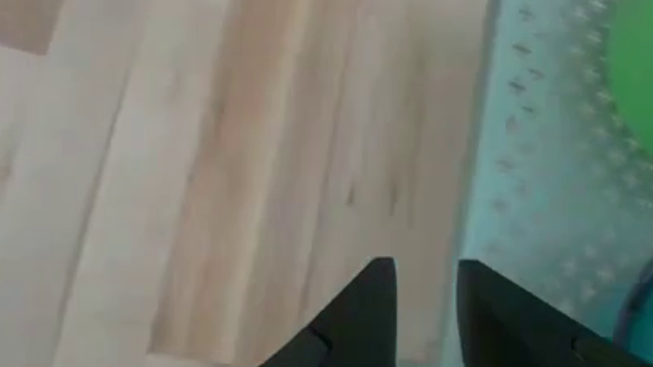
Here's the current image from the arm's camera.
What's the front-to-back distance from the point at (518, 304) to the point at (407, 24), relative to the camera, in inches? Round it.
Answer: 11 in.
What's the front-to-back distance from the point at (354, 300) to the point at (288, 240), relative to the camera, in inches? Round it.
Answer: 9 in.
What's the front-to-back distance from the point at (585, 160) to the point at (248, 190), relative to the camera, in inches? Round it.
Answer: 4 in.
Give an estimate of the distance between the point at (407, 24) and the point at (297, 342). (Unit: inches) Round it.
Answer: 12 in.
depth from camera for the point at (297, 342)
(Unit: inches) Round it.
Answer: 3 in.
